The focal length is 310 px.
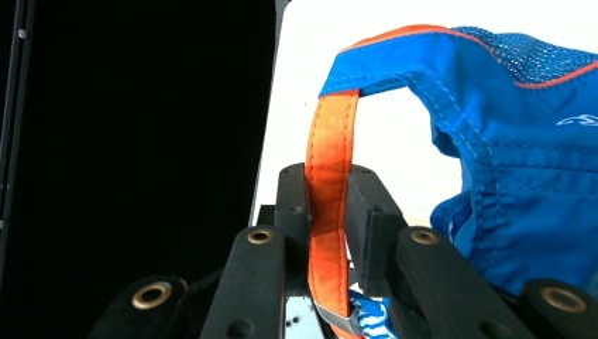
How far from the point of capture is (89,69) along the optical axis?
2.850ft

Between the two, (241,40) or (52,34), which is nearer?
(52,34)

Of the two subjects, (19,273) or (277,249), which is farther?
(19,273)

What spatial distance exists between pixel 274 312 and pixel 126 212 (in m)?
1.062

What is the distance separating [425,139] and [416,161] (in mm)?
30

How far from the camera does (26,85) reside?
788mm

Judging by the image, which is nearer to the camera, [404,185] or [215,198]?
[404,185]

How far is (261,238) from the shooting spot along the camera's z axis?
0.074 meters

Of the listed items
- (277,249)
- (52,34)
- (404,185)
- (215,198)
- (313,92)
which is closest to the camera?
(277,249)

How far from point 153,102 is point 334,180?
1017 mm

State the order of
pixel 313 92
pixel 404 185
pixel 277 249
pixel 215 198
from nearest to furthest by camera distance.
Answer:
pixel 277 249, pixel 404 185, pixel 313 92, pixel 215 198

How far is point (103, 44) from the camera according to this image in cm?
88.4

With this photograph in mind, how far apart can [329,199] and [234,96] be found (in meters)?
1.112

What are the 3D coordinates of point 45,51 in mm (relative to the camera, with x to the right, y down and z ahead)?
(-671, -312, 808)

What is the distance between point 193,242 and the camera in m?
1.106

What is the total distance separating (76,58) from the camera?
84.9 cm

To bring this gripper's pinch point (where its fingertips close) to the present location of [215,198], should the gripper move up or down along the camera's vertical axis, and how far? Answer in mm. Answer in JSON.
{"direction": "down", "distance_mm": 102}

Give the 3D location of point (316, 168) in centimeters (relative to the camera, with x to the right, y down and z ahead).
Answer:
(0.6, 0.0, 10.5)

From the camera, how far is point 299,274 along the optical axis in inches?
3.11

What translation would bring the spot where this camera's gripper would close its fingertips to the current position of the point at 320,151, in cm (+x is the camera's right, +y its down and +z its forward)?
(-0.1, -1.2, -0.9)

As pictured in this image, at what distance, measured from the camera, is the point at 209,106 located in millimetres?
1095

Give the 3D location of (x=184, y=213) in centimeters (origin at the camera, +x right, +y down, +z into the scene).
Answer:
(-40.1, 15.7, 107.4)

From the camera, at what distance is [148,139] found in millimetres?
980

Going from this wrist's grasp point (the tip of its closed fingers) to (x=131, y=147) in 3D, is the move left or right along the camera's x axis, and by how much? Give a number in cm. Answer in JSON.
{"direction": "left", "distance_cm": 52.8}

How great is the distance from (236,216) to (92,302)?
1.718 ft

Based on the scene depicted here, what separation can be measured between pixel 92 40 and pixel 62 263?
64.5 centimetres

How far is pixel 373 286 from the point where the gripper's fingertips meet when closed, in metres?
0.041
